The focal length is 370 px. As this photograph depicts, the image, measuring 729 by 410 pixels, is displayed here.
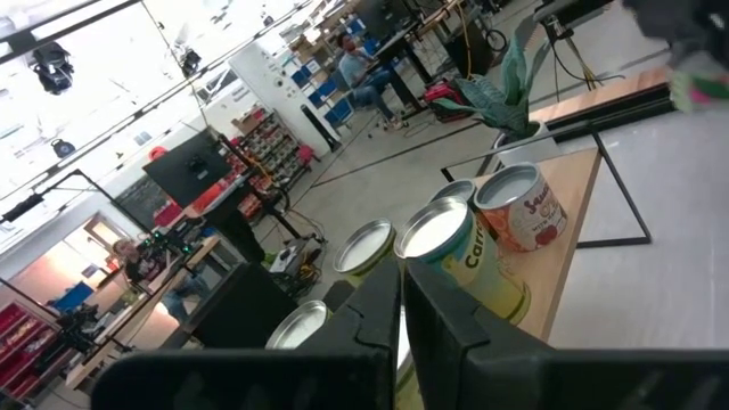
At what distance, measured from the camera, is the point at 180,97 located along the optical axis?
3.944 m

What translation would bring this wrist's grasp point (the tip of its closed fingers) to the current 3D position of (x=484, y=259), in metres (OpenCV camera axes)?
(0.075, 0.018, 0.158)

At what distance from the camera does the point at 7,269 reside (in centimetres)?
303.4

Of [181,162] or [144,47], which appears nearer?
[181,162]

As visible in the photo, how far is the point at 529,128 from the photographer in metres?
0.669

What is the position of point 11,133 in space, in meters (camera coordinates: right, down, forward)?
(-3.000, -0.631, 3.081)

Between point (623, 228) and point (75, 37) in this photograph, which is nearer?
point (623, 228)

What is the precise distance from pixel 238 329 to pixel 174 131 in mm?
2547

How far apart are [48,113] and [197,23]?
68.23 inches

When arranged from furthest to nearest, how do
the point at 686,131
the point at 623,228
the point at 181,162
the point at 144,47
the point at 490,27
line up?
the point at 490,27 → the point at 144,47 → the point at 181,162 → the point at 686,131 → the point at 623,228

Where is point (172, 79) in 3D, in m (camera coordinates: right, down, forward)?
(-2.078, -1.378, 3.894)

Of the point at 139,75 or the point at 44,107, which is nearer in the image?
the point at 44,107

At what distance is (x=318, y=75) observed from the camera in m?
4.961

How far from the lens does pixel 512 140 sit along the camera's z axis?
0.687m

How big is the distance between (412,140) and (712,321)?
378.9 centimetres

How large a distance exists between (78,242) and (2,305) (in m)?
0.650

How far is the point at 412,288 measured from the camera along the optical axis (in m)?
0.087

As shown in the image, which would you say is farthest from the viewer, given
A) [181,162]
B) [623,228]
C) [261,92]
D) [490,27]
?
[261,92]

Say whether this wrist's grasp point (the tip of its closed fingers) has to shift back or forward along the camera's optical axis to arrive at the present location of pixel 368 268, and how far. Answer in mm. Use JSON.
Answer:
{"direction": "forward", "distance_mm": 210}

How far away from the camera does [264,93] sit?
4691 mm

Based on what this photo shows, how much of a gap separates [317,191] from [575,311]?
460.5cm

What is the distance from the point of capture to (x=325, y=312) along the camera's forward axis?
29.5 cm

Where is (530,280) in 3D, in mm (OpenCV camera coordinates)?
(138, 61, 312)

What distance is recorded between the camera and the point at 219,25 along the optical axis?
4.207 metres

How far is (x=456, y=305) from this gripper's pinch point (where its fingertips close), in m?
0.037

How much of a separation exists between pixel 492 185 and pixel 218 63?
4.725 m

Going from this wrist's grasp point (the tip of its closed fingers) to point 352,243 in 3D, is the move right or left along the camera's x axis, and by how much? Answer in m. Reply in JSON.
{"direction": "left", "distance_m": 0.025}
